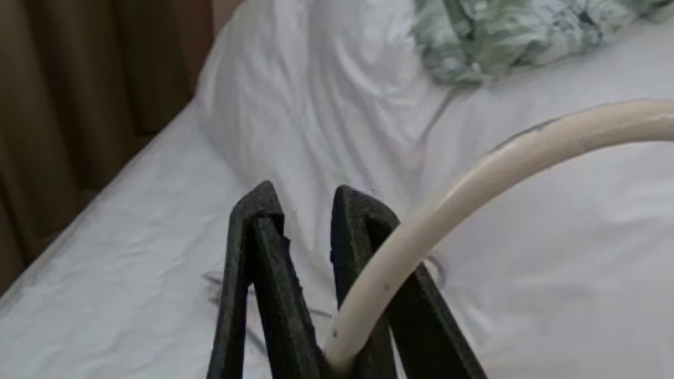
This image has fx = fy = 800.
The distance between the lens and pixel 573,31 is 90.8 cm.
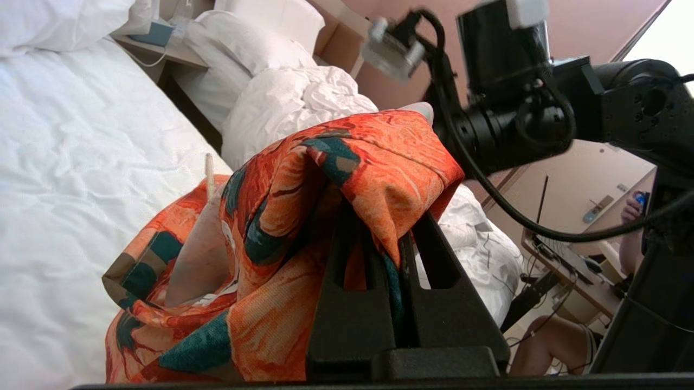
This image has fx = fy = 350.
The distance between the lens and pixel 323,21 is 221.3 cm.
